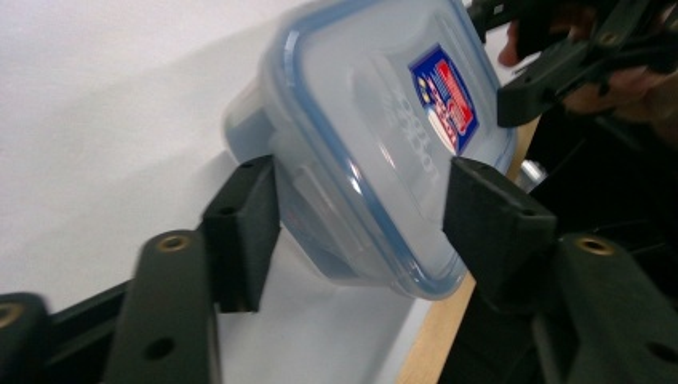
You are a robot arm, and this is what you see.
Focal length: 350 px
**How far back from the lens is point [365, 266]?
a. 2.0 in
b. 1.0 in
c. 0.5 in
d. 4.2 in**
d

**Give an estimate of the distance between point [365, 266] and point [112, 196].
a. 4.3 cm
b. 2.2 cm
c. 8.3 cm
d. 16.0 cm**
c

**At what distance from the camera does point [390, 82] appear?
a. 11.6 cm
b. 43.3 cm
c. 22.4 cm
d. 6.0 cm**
a

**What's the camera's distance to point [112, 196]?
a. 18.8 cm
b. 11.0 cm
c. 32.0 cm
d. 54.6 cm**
b

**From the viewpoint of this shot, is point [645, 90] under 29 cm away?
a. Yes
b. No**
a

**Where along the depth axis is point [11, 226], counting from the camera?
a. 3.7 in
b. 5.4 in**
a

